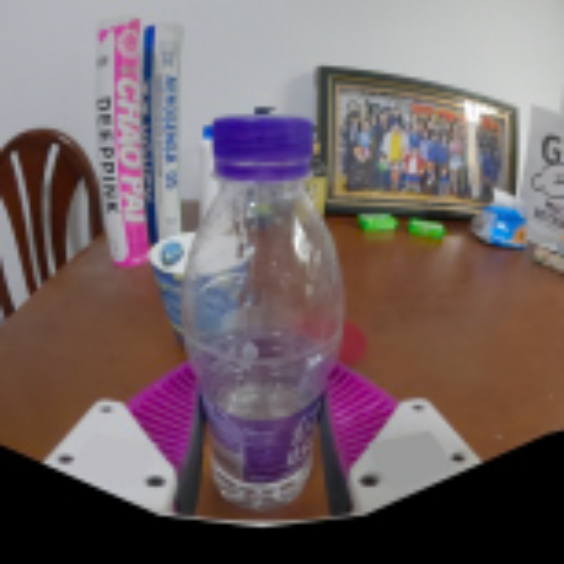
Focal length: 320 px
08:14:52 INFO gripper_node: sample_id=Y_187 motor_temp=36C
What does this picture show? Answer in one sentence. A clear plastic bottle with a purple lid sits between the jaws of a gripper at a brown wooden table, with a framed group photo, a chair and a few other items behind it.
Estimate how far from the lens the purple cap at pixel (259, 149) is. Close to 0.081 meters.
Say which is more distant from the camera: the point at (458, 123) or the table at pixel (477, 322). My answer is the point at (458, 123).
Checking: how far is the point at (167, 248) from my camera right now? Depth: 0.312 meters.
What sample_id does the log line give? The sample_id is Y_187.
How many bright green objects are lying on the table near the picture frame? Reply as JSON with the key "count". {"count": 2}
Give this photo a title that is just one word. Bottle
